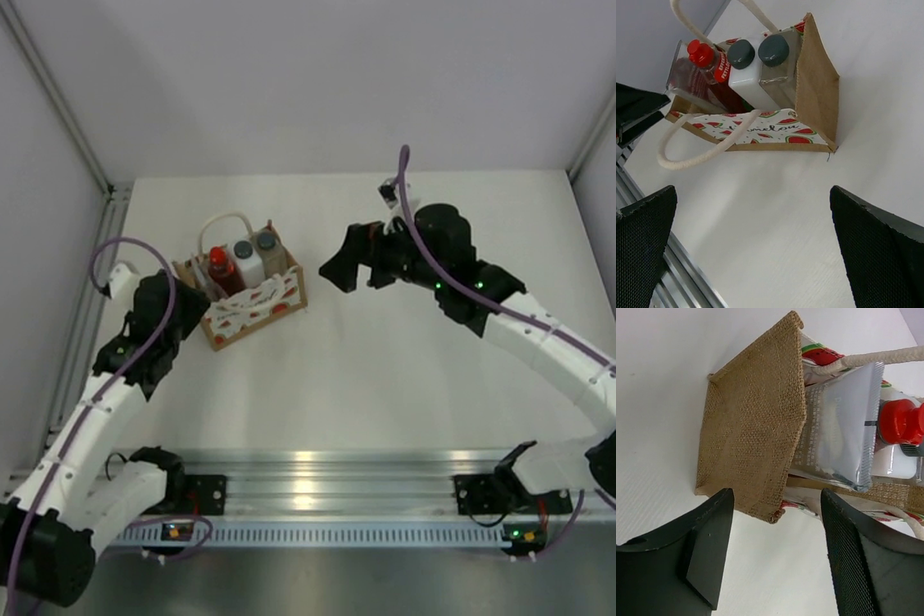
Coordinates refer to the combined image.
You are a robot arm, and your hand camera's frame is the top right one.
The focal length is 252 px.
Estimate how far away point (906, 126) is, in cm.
36.2
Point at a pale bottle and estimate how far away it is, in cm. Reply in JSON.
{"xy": [774, 51], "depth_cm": 28.3}
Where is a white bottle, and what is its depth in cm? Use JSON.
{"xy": [741, 54], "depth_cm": 30.6}
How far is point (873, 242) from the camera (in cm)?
9.5
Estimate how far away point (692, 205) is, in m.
0.512
